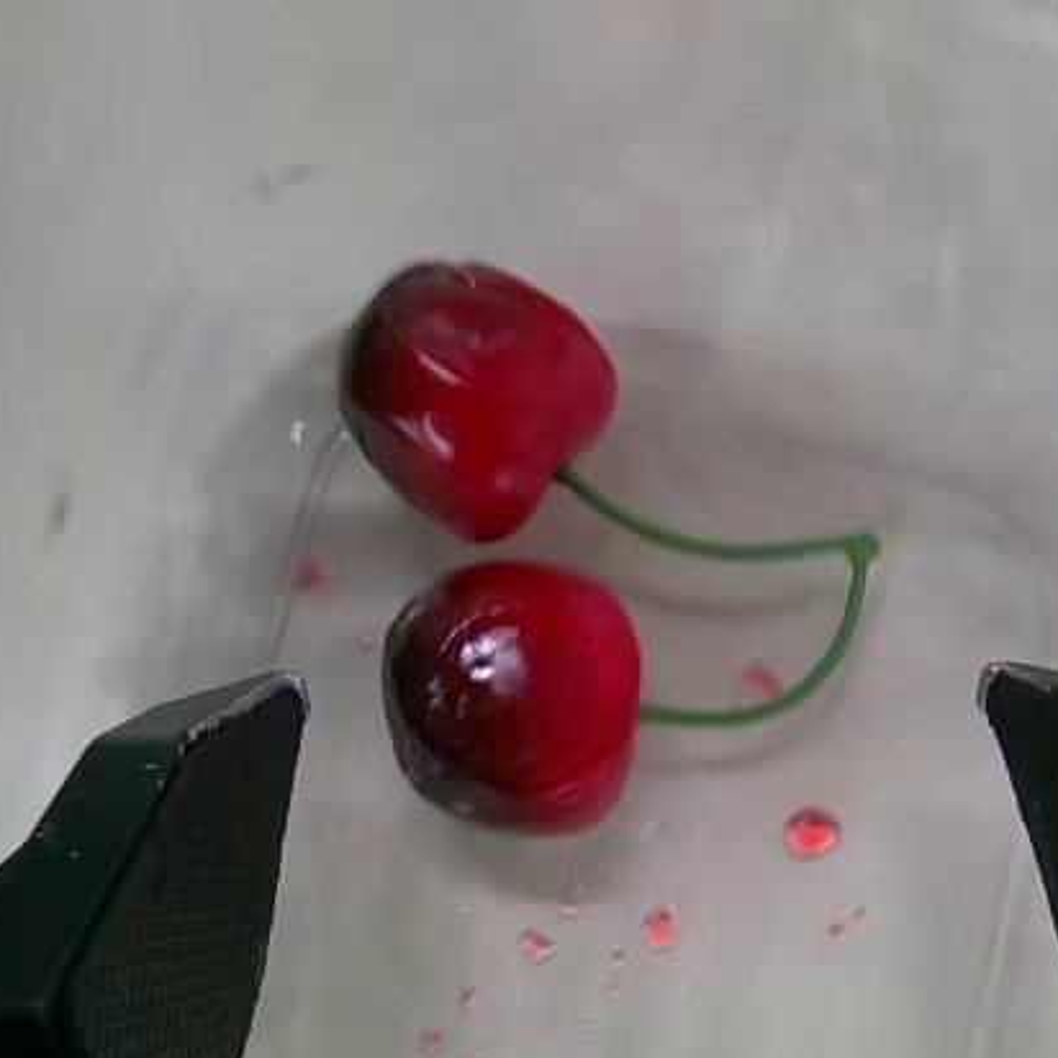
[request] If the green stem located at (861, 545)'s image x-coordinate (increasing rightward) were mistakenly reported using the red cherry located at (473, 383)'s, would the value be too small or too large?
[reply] too small
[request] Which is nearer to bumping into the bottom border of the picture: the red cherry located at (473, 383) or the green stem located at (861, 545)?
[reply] the green stem
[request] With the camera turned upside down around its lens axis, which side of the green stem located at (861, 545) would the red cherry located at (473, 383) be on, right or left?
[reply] right
